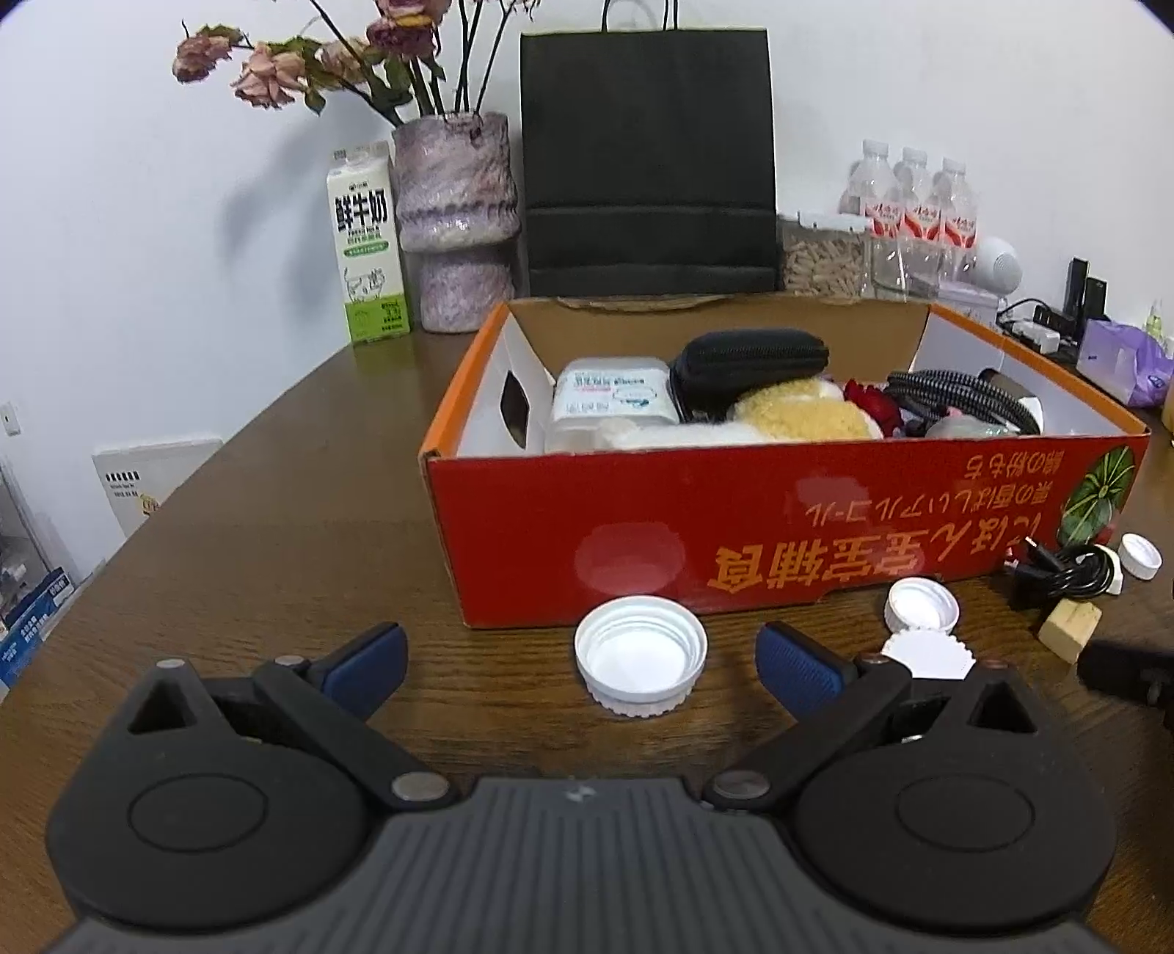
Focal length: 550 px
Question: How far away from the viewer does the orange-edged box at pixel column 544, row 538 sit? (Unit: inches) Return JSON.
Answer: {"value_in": 6.8}

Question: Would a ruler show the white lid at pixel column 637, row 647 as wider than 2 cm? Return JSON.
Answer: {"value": true}

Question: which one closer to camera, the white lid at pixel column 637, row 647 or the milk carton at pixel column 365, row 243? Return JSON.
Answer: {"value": "white lid"}

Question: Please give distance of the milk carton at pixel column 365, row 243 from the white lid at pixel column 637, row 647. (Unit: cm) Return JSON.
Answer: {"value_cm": 56.3}

